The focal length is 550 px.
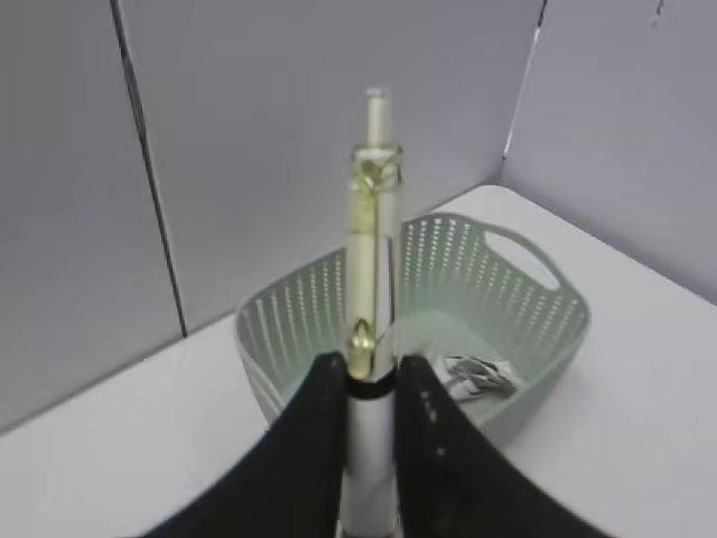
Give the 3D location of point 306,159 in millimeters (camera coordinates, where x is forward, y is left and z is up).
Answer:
(423, 40, 68)

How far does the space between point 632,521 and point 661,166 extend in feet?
1.011

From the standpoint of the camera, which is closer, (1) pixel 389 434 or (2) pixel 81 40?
(1) pixel 389 434

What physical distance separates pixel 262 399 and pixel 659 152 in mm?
411

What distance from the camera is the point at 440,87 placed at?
1.584 feet

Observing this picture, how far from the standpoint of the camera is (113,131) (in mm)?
314

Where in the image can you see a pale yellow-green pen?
(374, 258)

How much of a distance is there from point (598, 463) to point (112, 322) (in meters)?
0.346

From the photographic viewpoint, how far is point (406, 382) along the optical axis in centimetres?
10.3

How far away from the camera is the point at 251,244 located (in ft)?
1.429

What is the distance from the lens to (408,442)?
95 millimetres

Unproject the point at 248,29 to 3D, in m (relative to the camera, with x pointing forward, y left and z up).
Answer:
(0.332, 0.066, 0.131)

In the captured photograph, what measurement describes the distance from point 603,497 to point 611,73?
360 millimetres

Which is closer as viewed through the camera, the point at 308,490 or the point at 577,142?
the point at 308,490

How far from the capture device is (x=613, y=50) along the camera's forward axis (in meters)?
0.497

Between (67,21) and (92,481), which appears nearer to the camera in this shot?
(67,21)

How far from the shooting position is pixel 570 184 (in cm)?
58.2

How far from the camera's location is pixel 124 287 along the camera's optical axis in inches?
14.86
